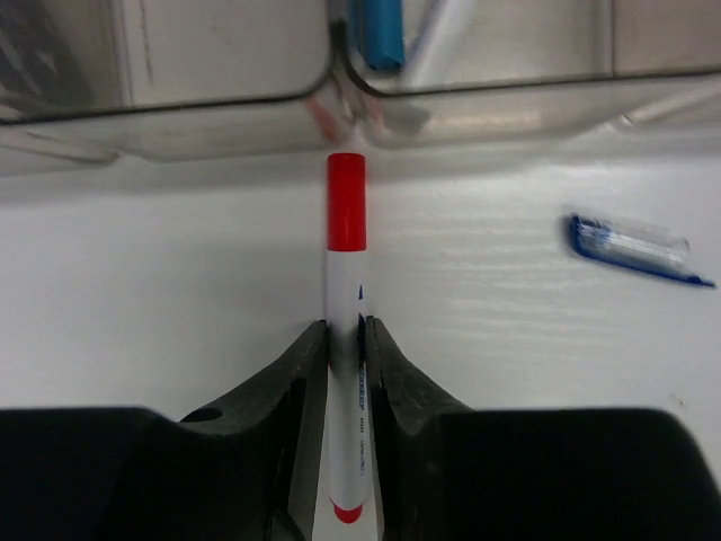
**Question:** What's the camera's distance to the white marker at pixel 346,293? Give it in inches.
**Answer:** Roughly 6 inches

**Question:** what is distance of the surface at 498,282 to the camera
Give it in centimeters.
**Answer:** Roughly 15 centimeters

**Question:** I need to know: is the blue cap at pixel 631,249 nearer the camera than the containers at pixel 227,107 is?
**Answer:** No

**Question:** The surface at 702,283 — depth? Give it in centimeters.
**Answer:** Roughly 14 centimeters

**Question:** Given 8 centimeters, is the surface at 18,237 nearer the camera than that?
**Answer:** No

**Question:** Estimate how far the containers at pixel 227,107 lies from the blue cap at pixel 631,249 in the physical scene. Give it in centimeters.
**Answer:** Roughly 13 centimeters

